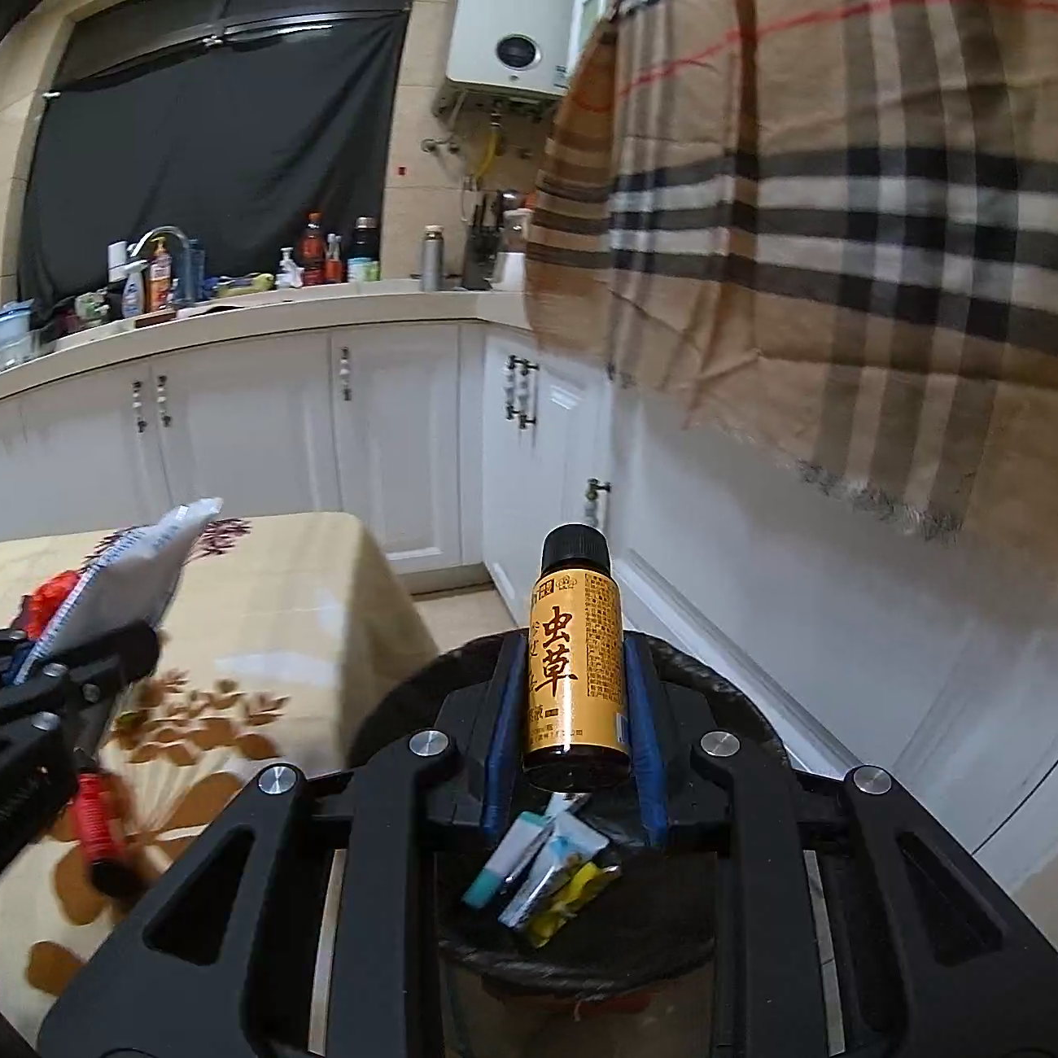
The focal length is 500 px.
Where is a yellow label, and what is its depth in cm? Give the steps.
Location: (577, 681)
Edge pixels: (528, 660), (622, 660)
Span in pixels = 622 - 528 = 94 px
Real span ≈ 2.0 cm
Distance = focal length · real span / span in pixels = 500 · 2.0 / 94 = 10.6 cm
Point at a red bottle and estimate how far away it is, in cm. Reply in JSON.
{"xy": [311, 247], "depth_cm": 125.7}
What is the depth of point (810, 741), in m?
0.360
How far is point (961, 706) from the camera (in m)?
0.233
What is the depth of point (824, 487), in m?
0.272
